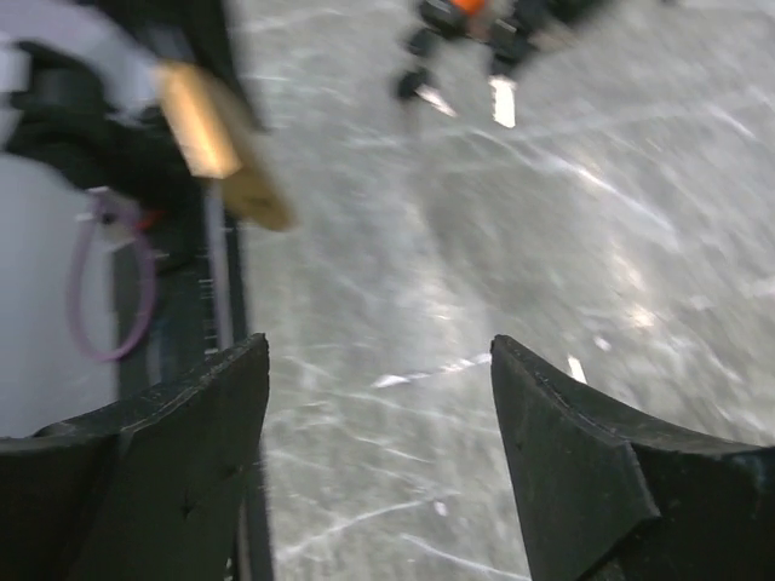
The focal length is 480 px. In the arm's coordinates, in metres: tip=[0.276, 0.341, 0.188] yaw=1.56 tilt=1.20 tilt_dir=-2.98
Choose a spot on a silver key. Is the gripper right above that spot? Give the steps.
Silver key: at (501, 85)
Going straight down, the gripper lands at: (501, 387)
Gap right in the image ≈ 0.015 m
Gap up in the image ≈ 0.215 m
Image right, in the arm's axes = (cos(yaw), sin(yaw)) = (cos(1.56), sin(1.56)) = (0.011, 1.000)
Image up, in the arm's axes = (-sin(yaw), cos(yaw)) = (-1.000, 0.011)
Move = gap right × image right + gap up × image up = 0.015 × (0.011, 1.000) + 0.215 × (-1.000, 0.011) = (-0.215, 0.017) m
Target = tip + move = (0.276, 0.341) + (-0.215, 0.017) = (0.061, 0.358) m
Length of the move = √((-0.215)² + 0.017²) = 0.216 m
Lined up (within 0.02 m)? 0.216 ≥ 0.02, so no
